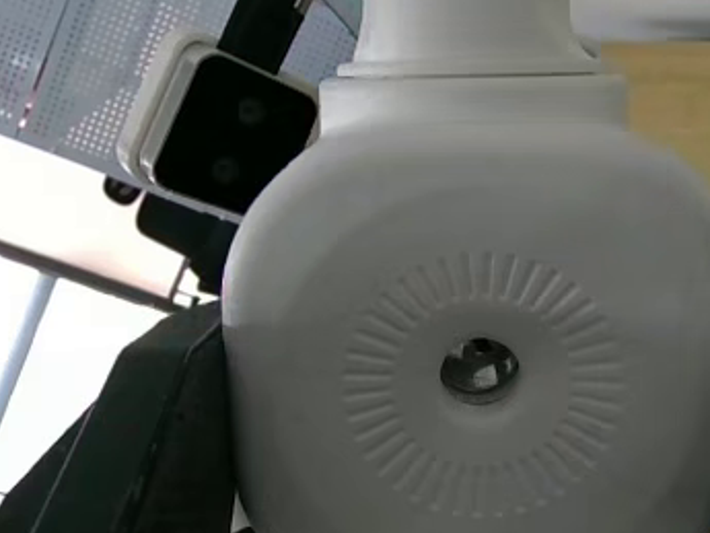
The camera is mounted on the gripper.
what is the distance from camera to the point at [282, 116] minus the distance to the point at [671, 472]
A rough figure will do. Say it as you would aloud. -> sixteen centimetres
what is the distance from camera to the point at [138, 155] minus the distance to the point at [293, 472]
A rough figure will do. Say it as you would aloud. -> fifteen centimetres
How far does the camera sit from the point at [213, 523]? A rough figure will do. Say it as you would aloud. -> nine centimetres
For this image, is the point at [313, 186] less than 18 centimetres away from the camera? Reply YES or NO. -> YES
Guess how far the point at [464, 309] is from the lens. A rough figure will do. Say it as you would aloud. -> eight centimetres
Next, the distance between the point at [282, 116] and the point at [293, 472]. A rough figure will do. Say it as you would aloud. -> seventeen centimetres
